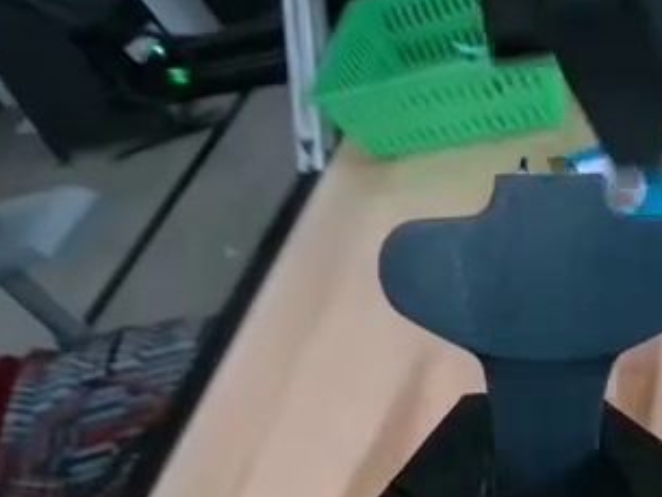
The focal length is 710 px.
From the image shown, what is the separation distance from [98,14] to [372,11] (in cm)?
24.8

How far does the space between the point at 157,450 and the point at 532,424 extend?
1.043ft

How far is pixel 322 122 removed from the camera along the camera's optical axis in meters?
0.48

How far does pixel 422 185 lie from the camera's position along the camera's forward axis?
41.4 cm

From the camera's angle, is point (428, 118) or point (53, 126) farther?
point (53, 126)

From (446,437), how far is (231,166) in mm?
2297

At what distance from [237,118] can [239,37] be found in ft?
6.45

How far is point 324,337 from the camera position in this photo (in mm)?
367

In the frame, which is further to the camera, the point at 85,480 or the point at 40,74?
the point at 40,74

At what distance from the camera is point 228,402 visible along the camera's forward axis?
1.209ft

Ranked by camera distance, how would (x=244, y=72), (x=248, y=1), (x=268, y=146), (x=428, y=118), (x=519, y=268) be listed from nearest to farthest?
(x=519, y=268) → (x=428, y=118) → (x=244, y=72) → (x=268, y=146) → (x=248, y=1)

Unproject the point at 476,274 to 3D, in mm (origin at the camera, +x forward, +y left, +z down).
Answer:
(80, -17, 3)

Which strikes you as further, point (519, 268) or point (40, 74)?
point (40, 74)

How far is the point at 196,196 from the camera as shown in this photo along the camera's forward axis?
2302 millimetres

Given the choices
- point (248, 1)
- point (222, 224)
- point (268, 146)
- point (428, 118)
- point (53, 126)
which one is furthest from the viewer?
point (53, 126)

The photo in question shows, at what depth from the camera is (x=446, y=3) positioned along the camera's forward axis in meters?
0.47

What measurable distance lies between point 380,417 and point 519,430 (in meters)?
0.24

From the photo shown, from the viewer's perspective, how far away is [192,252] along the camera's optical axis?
6.835ft

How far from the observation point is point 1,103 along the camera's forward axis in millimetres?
3644

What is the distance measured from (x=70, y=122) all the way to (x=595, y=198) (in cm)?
299.6

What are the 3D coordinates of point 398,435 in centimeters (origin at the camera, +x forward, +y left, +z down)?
(30.1, -2.9, 8.1)

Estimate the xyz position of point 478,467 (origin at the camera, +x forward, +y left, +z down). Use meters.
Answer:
(0.076, -0.016, 0.025)

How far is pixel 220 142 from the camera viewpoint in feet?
8.18
